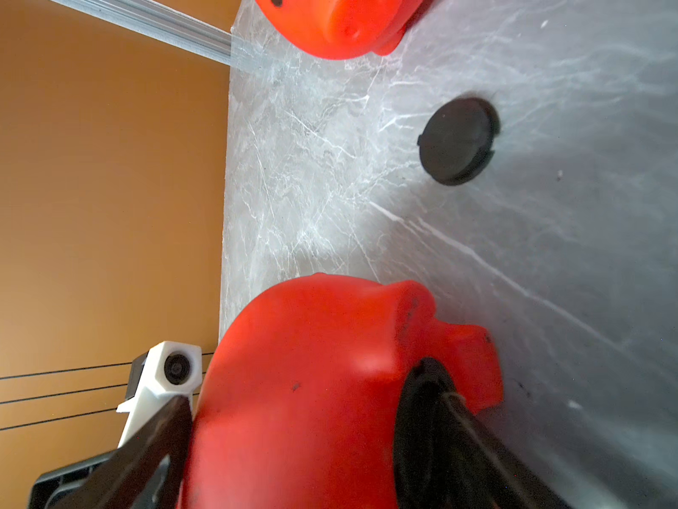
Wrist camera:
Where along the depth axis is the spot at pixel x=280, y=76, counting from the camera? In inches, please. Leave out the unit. 12.6
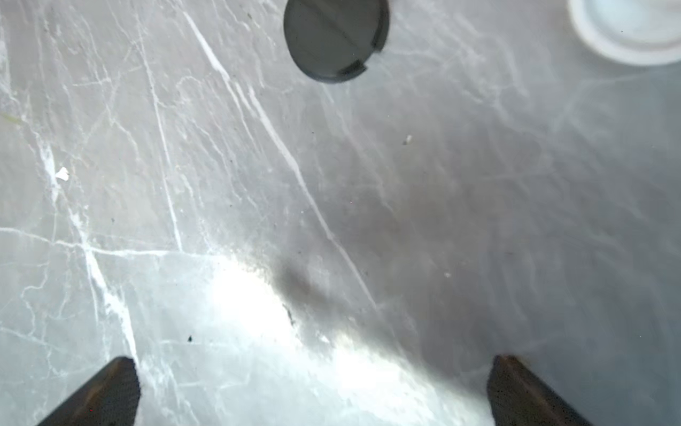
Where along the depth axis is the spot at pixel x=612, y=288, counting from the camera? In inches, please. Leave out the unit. 4.2
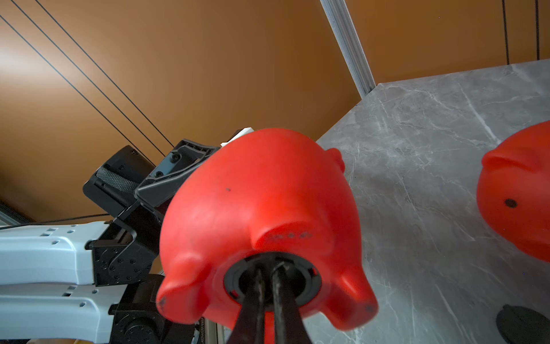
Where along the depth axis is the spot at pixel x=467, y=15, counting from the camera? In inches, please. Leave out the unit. 15.2
